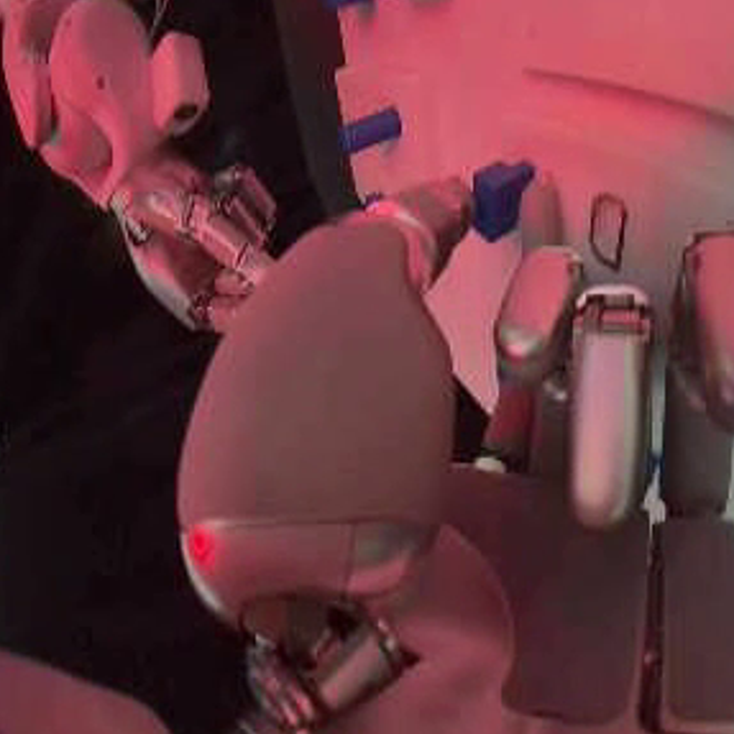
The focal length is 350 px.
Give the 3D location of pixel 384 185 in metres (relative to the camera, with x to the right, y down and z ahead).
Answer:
(0.010, -0.106, 0.242)

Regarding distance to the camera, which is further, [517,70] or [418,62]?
[418,62]

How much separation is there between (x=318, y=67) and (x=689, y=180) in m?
0.376

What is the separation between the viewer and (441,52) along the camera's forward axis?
137 mm

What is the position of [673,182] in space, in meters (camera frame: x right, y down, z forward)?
(0.085, -0.038, 0.064)

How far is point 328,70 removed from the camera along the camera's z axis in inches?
11.74

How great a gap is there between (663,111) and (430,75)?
12.6 centimetres

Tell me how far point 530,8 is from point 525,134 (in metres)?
0.041

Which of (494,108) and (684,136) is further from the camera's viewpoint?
(494,108)

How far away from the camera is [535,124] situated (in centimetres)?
10.4

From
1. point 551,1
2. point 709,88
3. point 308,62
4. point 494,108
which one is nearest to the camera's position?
point 709,88

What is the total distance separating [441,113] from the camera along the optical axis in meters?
0.158

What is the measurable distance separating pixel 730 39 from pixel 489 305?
168 mm

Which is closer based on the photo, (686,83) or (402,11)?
(686,83)

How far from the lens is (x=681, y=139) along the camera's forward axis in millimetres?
57

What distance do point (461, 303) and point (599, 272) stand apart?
12.8cm

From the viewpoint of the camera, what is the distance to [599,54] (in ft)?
0.215

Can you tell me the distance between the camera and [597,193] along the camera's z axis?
92 mm

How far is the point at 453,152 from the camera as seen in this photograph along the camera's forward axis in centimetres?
16.2

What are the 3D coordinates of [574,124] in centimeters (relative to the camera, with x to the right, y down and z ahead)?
(6.8, -6.5, 8.9)

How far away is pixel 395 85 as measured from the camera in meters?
0.176

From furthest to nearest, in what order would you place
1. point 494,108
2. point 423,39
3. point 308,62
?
point 308,62 > point 423,39 > point 494,108
